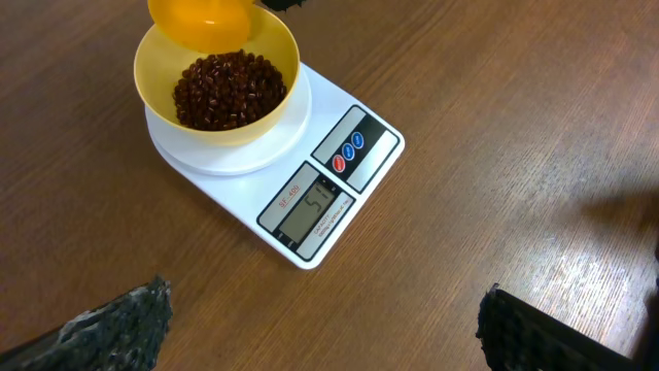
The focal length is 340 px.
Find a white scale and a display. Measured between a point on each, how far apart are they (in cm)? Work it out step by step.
White scale: pixel (293, 181), depth ≈ 28.5 cm
Display: pixel (310, 209), depth ≈ 28.2 cm
Offset in the image plane ≈ 2.7 cm
Depth offset = 28.5 - 28.2 = 0.3 cm
Total distance = sqrt(offset in the image plane^2 + depth offset^2) = sqrt(2.7^2 + 0.3^2) = 2.7 cm
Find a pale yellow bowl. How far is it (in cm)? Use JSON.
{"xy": [163, 58], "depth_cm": 26.3}
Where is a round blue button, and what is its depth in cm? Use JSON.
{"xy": [357, 138], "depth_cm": 30.5}
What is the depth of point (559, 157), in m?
0.335
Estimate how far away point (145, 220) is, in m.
0.289
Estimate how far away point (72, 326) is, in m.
0.067
